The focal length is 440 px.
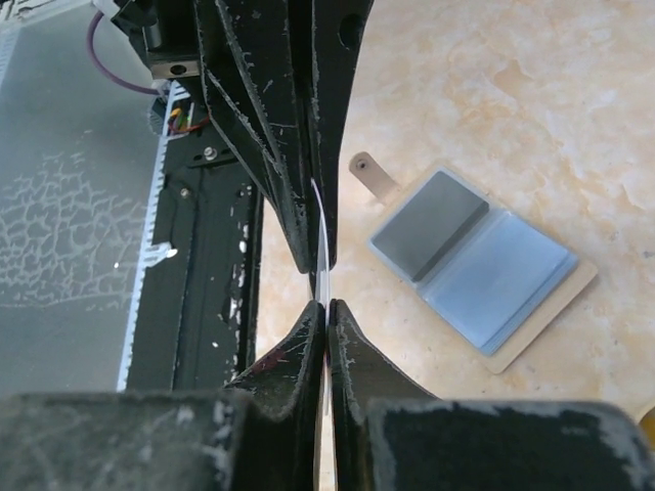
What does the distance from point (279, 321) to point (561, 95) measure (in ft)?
1.011

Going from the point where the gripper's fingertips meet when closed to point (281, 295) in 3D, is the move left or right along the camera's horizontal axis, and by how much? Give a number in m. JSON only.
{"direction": "left", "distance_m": 0.041}

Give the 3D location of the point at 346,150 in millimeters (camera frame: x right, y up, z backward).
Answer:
(19, 91, -428)

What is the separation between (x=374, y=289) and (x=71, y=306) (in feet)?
1.094

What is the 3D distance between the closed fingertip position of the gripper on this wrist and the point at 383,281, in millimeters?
223

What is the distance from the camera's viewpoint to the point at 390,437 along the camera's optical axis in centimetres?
3.2

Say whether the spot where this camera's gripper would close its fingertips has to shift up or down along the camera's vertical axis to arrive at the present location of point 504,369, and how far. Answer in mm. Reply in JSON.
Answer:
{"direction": "down", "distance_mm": 66}

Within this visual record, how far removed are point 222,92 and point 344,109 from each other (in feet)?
0.159

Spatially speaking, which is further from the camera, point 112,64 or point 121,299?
point 112,64

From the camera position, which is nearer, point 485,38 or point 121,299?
point 485,38

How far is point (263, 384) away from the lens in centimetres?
7.9

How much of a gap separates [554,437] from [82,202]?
1.937ft

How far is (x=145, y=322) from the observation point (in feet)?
1.426

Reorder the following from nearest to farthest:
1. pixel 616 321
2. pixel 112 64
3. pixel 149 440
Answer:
pixel 149 440
pixel 616 321
pixel 112 64

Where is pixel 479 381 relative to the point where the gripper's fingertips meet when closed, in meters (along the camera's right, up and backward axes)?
(0.109, -0.076, -0.165)

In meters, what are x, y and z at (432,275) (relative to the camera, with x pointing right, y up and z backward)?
(0.082, -0.024, -0.344)

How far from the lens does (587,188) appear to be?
1.088ft

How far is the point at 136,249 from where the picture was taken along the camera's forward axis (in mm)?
473

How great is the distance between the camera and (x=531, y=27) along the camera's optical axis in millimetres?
400

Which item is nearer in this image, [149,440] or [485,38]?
[149,440]

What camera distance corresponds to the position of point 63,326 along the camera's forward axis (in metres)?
0.471

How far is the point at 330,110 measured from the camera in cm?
13.6

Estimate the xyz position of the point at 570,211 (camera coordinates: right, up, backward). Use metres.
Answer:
(0.186, 0.026, -0.331)

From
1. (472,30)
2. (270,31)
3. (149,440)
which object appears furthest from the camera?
(472,30)

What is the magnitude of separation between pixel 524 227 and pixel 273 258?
21.8 cm

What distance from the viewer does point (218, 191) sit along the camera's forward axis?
0.465 meters

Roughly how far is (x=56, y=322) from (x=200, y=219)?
0.635 ft
